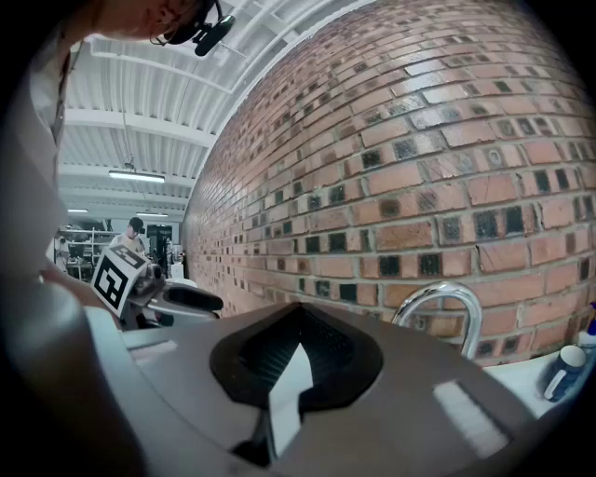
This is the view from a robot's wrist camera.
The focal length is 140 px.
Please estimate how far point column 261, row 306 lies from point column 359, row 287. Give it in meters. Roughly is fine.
Approximately 0.45 meters
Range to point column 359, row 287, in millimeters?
Approximately 294 millimeters
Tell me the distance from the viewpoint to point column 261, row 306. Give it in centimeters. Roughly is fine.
Approximately 57 centimeters
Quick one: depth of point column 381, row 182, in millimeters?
Approximately 267 millimeters
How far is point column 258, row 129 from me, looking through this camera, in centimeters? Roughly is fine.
Approximately 65 centimeters
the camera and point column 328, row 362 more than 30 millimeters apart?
Yes
